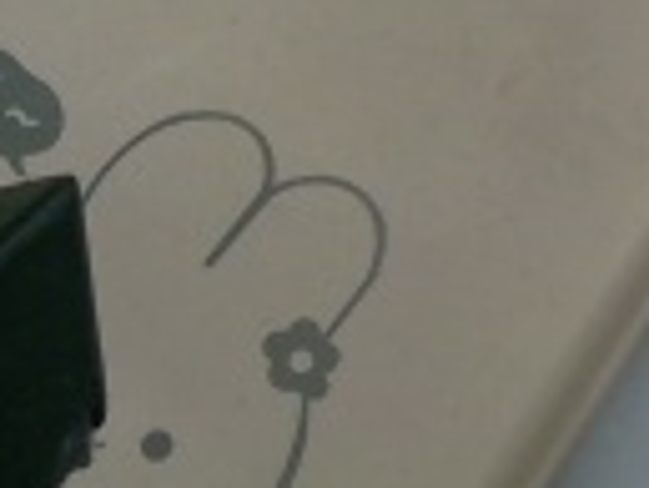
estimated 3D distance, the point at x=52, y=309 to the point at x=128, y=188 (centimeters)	10.1
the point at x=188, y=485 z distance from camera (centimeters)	16.8
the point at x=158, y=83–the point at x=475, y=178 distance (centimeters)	5.7
